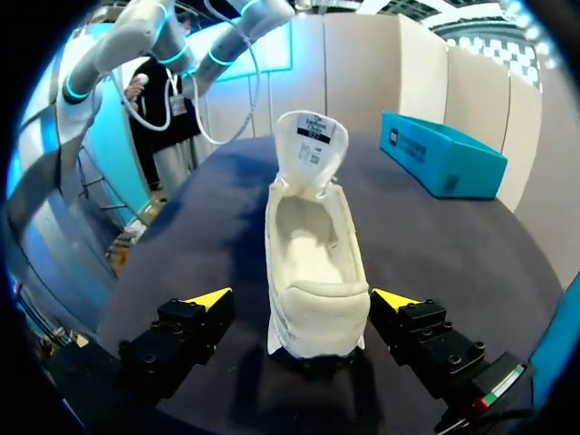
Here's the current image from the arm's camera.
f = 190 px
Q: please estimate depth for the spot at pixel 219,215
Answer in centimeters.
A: Roughly 33.2 centimeters.
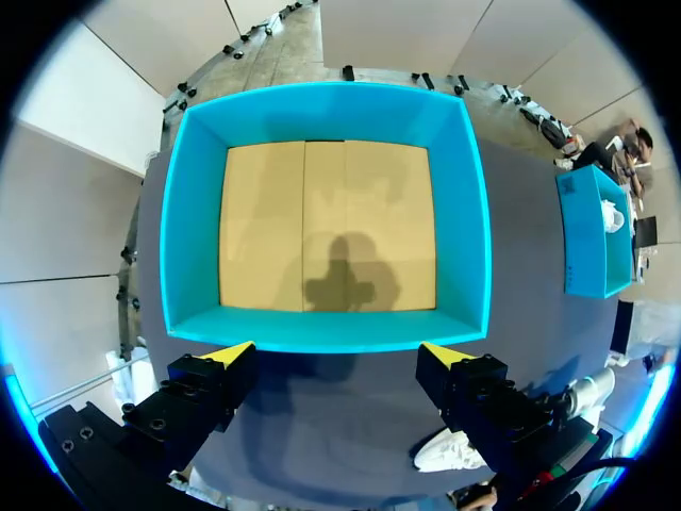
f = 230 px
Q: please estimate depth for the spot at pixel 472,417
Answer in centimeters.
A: Roughly 4.7 centimeters.
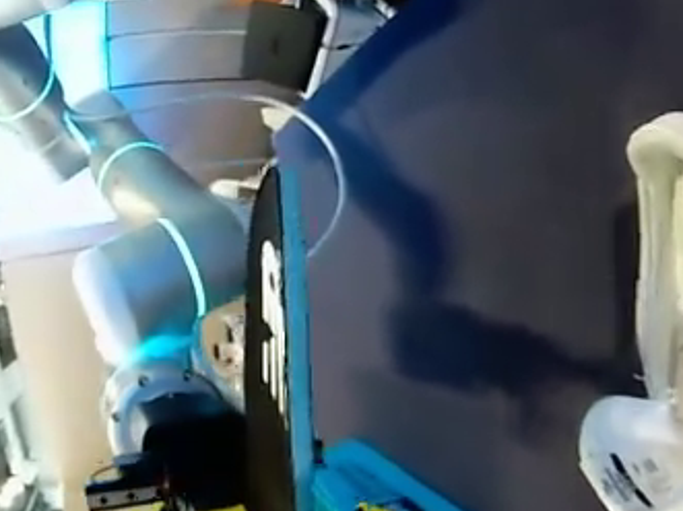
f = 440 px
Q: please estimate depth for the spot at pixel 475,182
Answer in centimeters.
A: Roughly 44.8 centimeters.
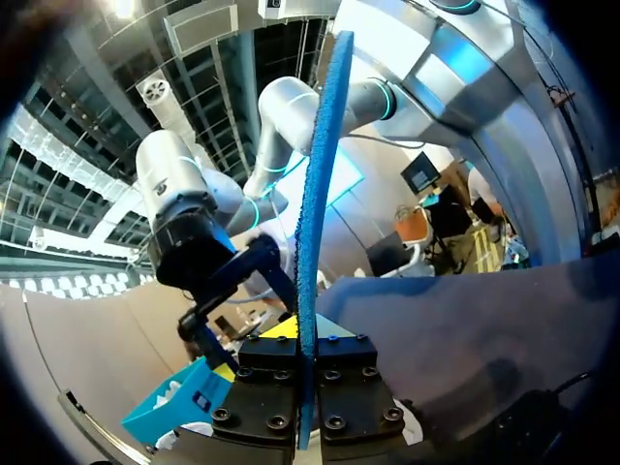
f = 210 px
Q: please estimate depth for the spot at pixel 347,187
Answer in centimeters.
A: Roughly 188.9 centimeters.
